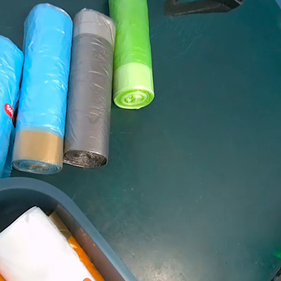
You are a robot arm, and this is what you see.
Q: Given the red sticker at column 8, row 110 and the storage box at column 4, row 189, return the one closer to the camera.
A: The storage box.
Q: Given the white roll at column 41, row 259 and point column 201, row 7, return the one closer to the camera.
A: The white roll at column 41, row 259.
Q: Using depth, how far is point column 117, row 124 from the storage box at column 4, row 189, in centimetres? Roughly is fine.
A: 16 centimetres.
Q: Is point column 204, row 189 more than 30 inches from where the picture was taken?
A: No.
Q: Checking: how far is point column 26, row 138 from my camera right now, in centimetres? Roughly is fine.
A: 22 centimetres.
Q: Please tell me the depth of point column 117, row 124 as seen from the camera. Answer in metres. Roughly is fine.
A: 0.31 metres.
